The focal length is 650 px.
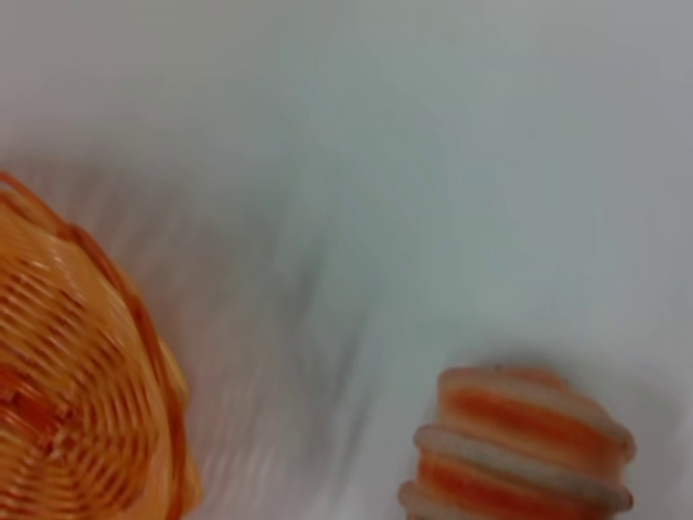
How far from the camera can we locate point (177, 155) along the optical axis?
23.9 centimetres

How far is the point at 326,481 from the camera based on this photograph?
0.211 metres

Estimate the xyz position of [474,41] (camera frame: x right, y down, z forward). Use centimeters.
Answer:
(4.1, -7.4, 22.3)

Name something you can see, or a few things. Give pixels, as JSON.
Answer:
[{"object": "bread", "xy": [525, 449]}]

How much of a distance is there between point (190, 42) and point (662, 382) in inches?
7.78

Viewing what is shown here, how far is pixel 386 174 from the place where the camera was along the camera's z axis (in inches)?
8.75

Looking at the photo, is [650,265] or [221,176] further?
[221,176]

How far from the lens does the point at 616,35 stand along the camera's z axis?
214 mm

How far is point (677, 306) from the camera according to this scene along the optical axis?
19.8 cm

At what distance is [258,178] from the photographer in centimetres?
23.1

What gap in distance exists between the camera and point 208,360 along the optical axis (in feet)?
0.736

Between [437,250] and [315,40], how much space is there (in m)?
0.088

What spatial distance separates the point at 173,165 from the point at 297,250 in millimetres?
57

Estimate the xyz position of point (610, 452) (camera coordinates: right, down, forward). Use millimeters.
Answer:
(68, 50, 174)

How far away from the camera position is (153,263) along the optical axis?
234 mm

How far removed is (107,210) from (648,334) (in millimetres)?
187
